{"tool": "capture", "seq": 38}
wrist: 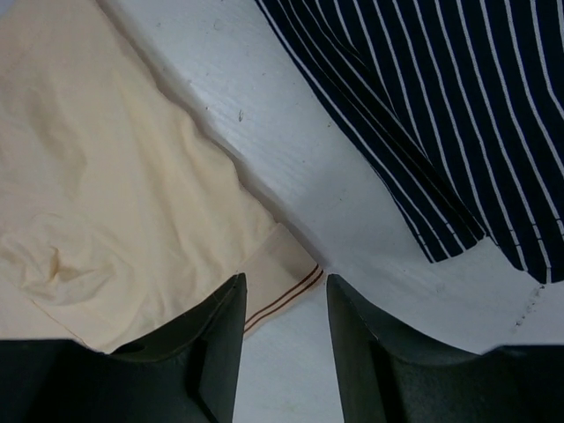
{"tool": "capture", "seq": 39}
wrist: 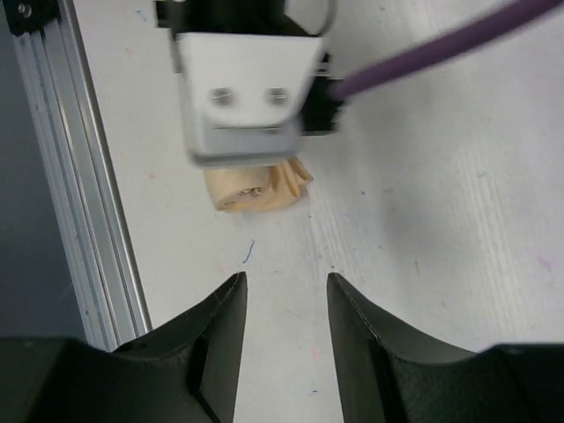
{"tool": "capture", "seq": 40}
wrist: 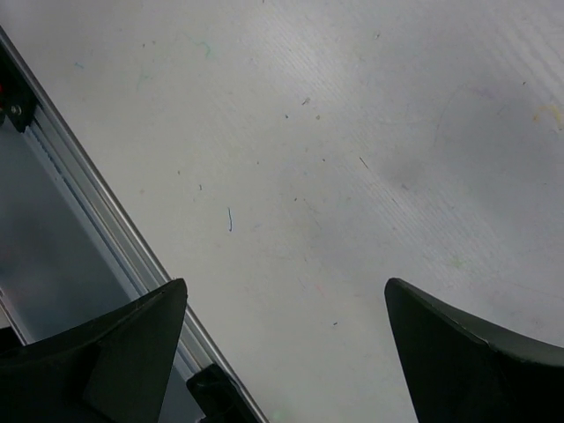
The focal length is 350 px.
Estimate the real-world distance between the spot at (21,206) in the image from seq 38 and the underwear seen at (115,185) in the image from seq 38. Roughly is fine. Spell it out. Eight centimetres.
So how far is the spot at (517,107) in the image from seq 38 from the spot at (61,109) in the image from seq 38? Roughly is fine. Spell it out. Twenty-two centimetres.
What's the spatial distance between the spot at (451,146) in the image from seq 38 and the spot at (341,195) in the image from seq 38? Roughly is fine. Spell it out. Five centimetres.
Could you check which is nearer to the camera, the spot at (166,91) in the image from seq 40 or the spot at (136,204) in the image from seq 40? The spot at (166,91) in the image from seq 40.
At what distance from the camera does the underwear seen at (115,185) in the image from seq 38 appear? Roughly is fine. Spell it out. Twenty centimetres.
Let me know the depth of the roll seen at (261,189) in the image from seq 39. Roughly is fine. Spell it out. Twenty-eight centimetres.
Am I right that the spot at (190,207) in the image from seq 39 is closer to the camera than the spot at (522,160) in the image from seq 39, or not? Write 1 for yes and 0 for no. 0
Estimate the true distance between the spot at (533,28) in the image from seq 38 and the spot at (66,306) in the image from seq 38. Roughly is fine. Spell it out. Thirty-one centimetres.
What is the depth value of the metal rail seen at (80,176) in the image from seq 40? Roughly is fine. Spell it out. Forty-five centimetres.
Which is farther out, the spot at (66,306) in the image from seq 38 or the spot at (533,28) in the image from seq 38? The spot at (66,306) in the image from seq 38.
